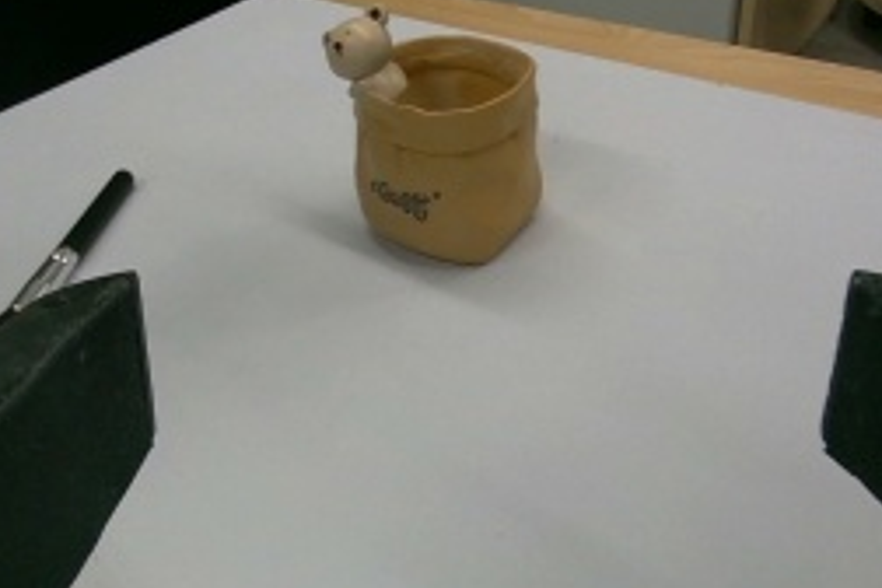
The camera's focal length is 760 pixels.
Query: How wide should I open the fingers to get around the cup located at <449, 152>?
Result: 7.5 cm
